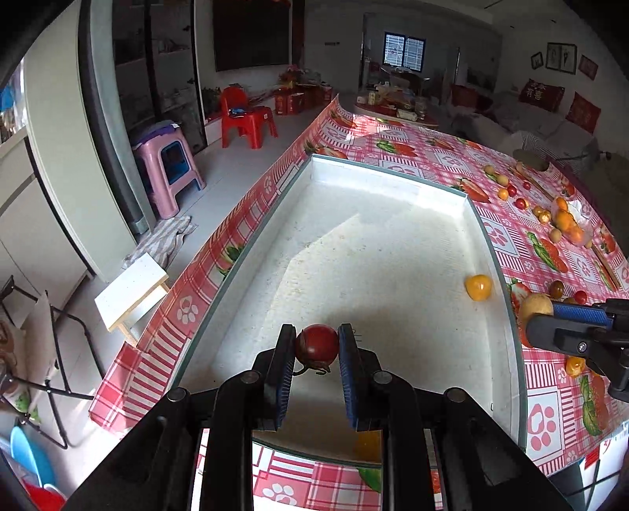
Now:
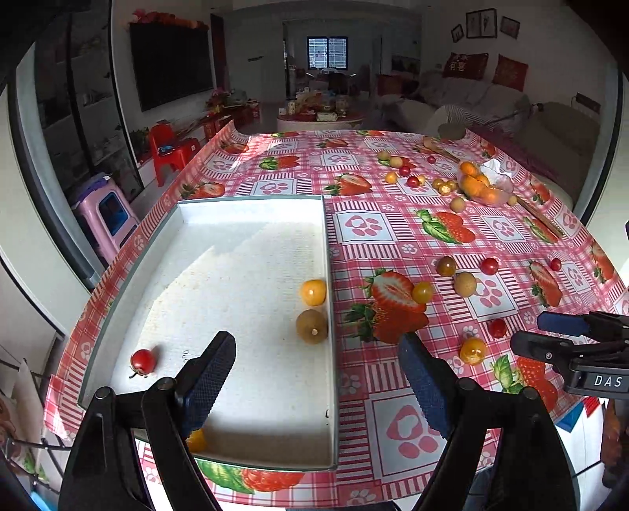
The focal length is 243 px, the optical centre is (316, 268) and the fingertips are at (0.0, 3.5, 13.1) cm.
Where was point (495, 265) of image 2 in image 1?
[584, 298]
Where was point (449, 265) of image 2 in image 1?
[559, 289]
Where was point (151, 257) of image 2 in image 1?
[286, 205]
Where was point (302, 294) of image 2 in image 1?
[467, 286]
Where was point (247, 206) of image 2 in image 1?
[390, 181]
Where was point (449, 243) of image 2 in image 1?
[552, 269]
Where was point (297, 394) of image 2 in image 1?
[471, 384]
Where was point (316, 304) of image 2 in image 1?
[479, 299]
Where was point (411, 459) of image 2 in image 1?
[536, 451]
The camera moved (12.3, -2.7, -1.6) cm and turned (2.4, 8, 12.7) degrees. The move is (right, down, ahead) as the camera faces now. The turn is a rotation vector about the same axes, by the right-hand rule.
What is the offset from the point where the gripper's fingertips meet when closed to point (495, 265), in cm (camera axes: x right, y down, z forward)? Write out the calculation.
Same point in image 1: (584, 298)
Lens distortion: too large to triangulate
Depth: about 23.4 cm
Right of the camera: about 21.5 cm
Down from the camera: about -0.4 cm
Offset = (right, down, depth) - fingertips = (21.5, -0.4, 23.4) - (0.0, 3.5, 13.1) = (21.5, -3.9, 10.3) cm
Between the fingers? no
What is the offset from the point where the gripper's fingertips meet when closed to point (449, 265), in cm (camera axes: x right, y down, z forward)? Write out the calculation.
Same point in image 1: (559, 289)
Lens distortion: too large to triangulate
Depth: about 23.6 cm
Right of the camera: about 14.4 cm
Down from the camera: about -0.4 cm
Offset = (right, down, depth) - fingertips = (14.4, -0.4, 23.6) - (0.0, 3.5, 13.1) = (14.4, -3.9, 10.5) cm
Between the fingers? no
